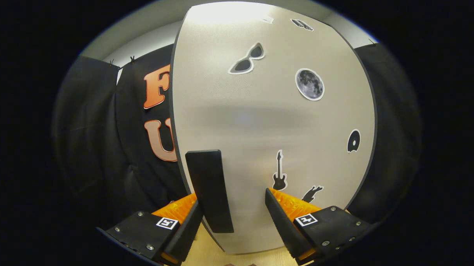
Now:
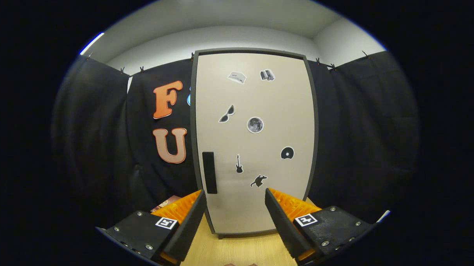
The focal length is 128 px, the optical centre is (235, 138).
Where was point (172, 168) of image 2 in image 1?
[169, 167]
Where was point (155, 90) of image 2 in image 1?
[146, 77]
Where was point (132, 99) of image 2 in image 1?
[121, 90]
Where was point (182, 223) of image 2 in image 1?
on the gripper
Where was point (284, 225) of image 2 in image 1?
on the gripper
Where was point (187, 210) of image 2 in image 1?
on the gripper
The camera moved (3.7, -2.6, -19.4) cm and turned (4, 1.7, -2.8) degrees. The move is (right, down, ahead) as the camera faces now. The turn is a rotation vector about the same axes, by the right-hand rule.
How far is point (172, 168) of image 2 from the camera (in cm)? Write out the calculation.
Same point in image 1: (169, 167)
Lens distortion: too large to triangulate
Estimated depth ~ 93.8 cm
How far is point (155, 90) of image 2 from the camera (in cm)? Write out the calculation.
Same point in image 1: (146, 77)
Lens distortion: too large to triangulate
Estimated depth ~ 86.6 cm
